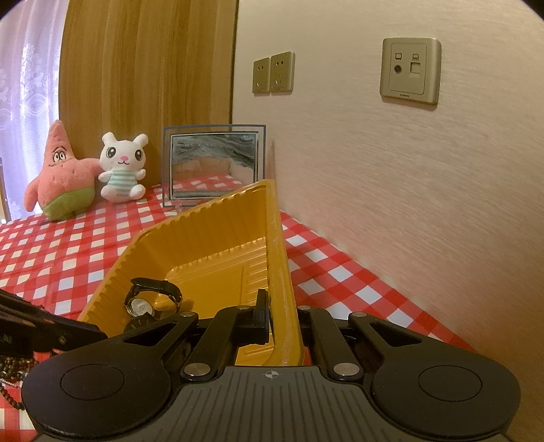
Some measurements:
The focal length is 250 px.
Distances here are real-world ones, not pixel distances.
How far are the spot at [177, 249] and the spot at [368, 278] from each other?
25.9 centimetres
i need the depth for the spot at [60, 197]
41.7 centimetres
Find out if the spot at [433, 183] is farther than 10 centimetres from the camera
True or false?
True
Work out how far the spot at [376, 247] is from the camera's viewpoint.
33.6 centimetres
